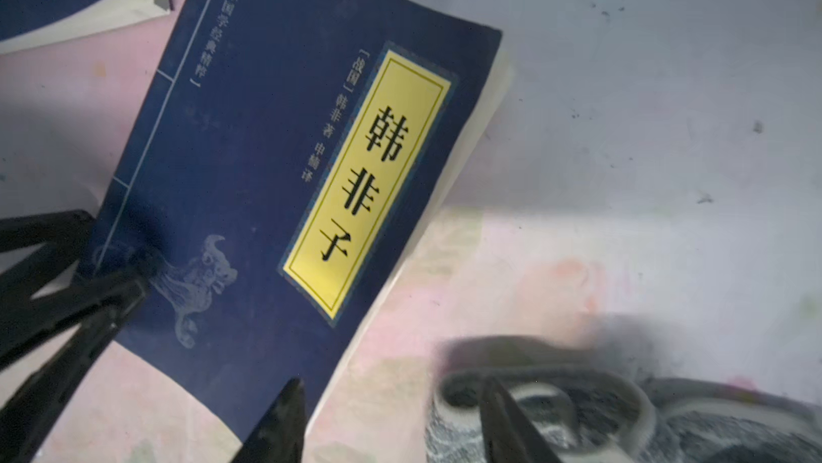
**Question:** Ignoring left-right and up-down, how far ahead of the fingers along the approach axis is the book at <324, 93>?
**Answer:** 8.4 cm

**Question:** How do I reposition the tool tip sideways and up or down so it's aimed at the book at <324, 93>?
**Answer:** 2.9 cm left, 5.8 cm up

